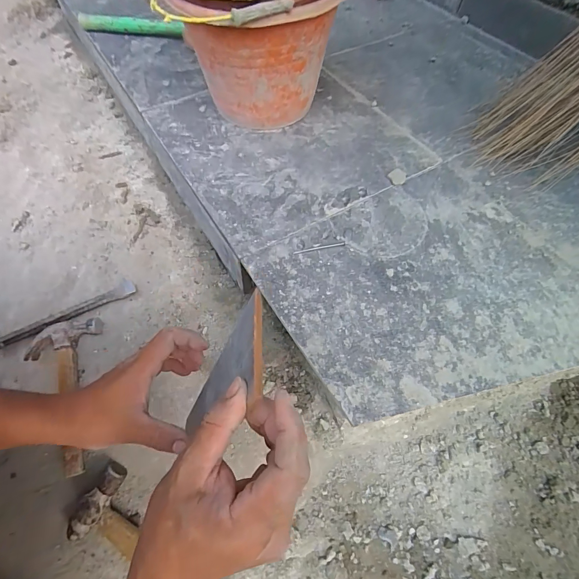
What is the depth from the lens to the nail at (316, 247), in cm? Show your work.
Edges: (293, 252), (346, 242)
Real span parallel to the image plane ≈ 7.6 cm
Span in pixels = sqrt((346 - 293)^2 + (252 - 242)^2) = 54 px
Focal length ≈ 330 px
Distance = focal length * real span / span in pixels = 330 * 7.6 / 54 = 46.4 cm
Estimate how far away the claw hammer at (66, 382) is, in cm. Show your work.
Edges: (87, 319), (66, 477)
Real span parallel to the image plane ≈ 23.9 cm
Span in pixels = sqrt((87 - 66)^2 + (477 - 319)^2) = 159 px
Distance = focal length * real span / span in pixels = 330 * 23.9 / 159 = 49.6 cm
